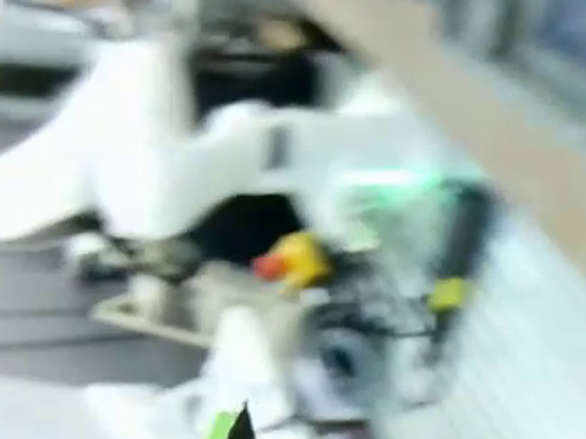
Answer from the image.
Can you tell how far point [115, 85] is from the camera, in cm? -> About 73.2 cm
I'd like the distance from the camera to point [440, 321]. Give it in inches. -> About 31.2 in
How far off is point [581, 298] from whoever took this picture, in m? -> About 0.609 m
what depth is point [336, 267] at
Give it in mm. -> About 1032 mm
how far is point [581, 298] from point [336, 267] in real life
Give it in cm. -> About 47.8 cm
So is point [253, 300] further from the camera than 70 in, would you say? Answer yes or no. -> No
